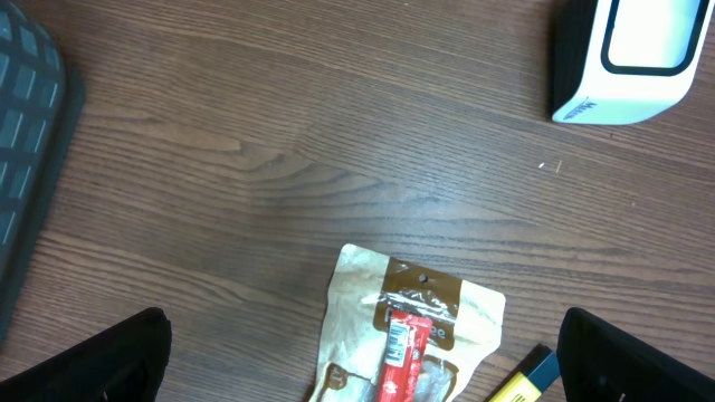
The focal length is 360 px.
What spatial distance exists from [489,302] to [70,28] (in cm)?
45.5

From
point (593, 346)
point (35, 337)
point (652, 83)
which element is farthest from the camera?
point (35, 337)

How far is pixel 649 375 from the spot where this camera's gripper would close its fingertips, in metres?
0.061

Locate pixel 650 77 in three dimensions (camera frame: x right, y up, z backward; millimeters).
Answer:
(223, 95, -275)

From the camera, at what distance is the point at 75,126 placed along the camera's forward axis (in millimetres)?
325

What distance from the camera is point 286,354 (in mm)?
322

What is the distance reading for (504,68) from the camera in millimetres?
339

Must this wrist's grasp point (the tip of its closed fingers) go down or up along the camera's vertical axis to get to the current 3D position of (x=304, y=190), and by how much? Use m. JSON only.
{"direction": "up", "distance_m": 0.044}

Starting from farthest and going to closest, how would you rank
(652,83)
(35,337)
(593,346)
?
(35,337) → (652,83) → (593,346)

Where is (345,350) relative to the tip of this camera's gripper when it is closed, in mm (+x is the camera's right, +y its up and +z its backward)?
(-11, -90, -208)

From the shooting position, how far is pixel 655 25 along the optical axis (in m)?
0.268

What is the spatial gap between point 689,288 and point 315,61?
40.7 centimetres

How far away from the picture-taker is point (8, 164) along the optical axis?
25.5 centimetres

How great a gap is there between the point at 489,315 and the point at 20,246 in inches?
16.28

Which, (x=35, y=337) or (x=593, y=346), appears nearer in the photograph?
(x=593, y=346)

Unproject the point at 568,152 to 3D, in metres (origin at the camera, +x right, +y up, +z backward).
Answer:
(0.194, 0.046, -0.337)

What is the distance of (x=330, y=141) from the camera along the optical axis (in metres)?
0.331

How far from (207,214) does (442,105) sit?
9.32 inches

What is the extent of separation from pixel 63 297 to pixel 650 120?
564 mm

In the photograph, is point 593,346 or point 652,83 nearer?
point 593,346

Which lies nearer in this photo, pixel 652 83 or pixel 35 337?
pixel 652 83

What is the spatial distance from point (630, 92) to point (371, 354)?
0.956ft

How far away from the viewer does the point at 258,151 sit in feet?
1.078

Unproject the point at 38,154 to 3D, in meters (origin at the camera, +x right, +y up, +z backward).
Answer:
(-0.255, 0.038, -0.284)

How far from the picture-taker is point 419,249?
329 mm

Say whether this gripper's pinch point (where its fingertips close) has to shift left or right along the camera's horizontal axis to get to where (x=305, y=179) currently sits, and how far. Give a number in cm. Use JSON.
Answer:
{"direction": "left", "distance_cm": 4.8}

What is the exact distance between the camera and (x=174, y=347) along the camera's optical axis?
0.320 m
